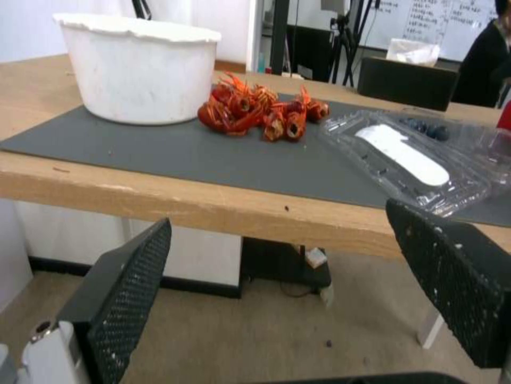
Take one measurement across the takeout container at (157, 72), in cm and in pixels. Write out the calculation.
Actual size: about 18.1 cm
Edges: (72, 63), (211, 79)
Apparent size = sqrt((211 - 72)^2 + (79 - 63)^2) = 140 px
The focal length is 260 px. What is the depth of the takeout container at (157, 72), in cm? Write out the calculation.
Distance from the camera = focal length * actual size / apparent size = 260 * 18.1 / 140 = 33.6 cm
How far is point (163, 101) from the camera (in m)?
0.340
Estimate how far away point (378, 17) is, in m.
2.398
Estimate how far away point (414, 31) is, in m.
2.426
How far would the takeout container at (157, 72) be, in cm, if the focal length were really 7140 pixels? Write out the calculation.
Distance from the camera = focal length * actual size / apparent size = 7140 * 18.1 / 140 = 923.1 cm
